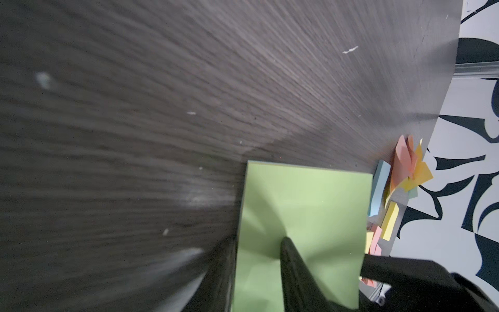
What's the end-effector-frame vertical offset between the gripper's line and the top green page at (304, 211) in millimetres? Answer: 18 mm up
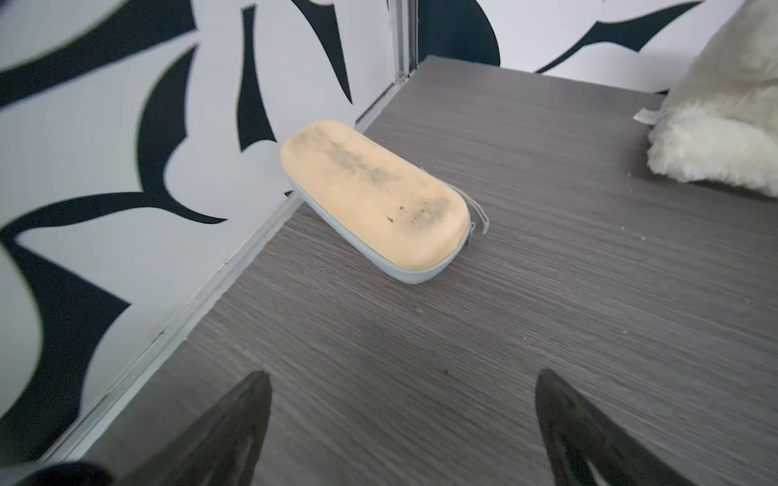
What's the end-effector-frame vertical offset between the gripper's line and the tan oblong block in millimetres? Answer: 15 mm up
